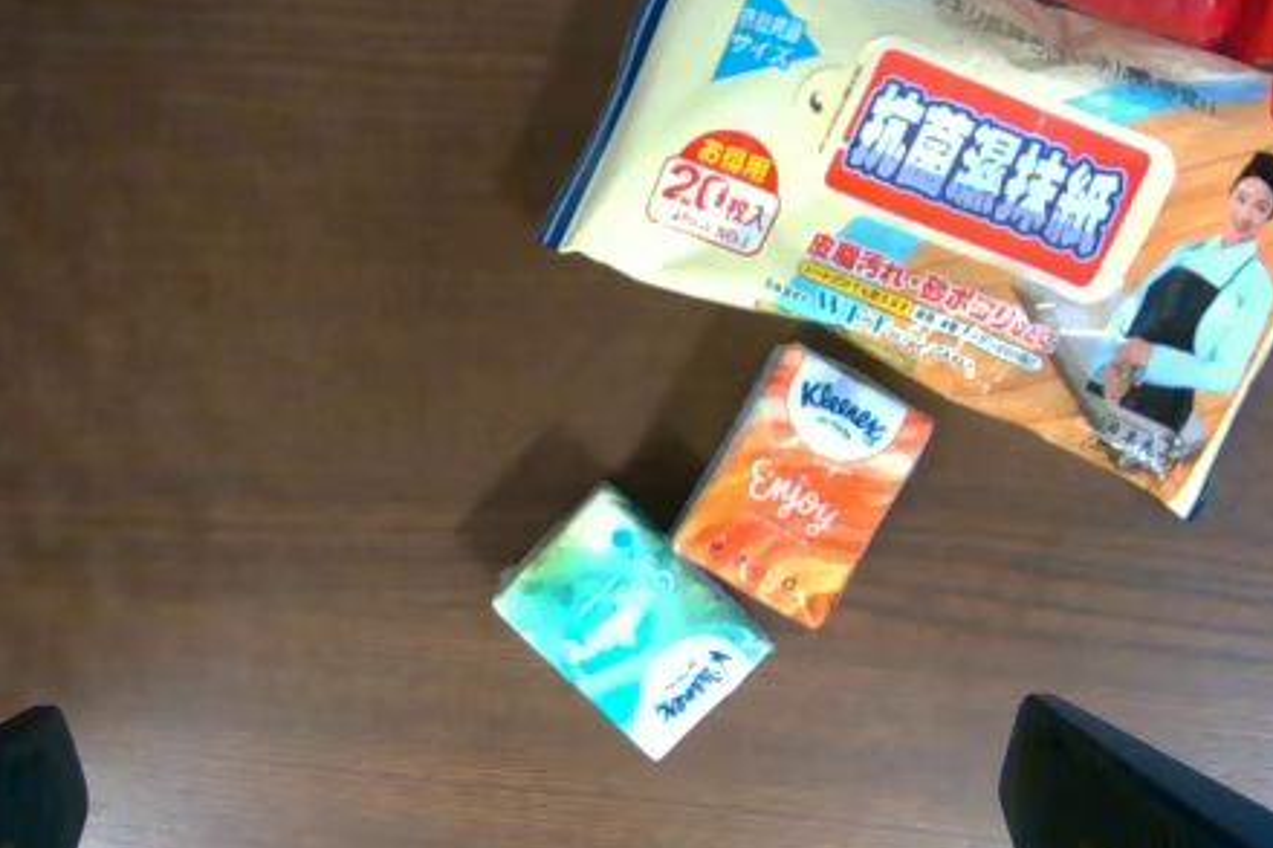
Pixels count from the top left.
the teal pack at 652,641 aperture needed = 5 centimeters
the orange pack at 826,444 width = 5 centimeters
the orange pack at 826,444 actual length = 7 centimeters
the teal pack at 652,641 real-world length = 7 centimeters
